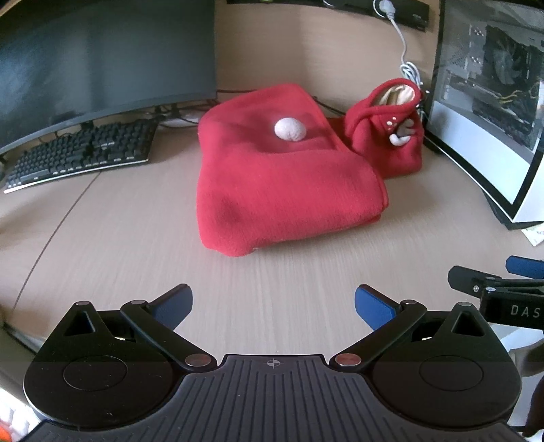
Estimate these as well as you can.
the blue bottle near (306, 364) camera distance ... Not visible.
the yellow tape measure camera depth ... Not visible.
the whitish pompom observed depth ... 14 inches.
